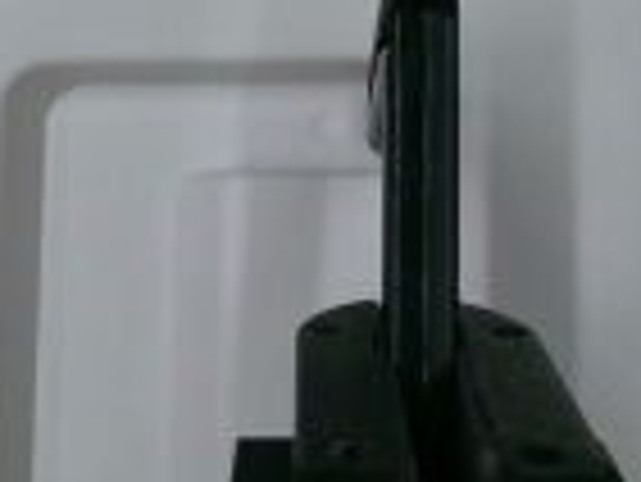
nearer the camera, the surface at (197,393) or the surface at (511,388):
The surface at (511,388).
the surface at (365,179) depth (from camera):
29 cm.
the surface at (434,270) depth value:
10 cm.
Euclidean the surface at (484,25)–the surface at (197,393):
14 cm.
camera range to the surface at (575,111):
30 cm.
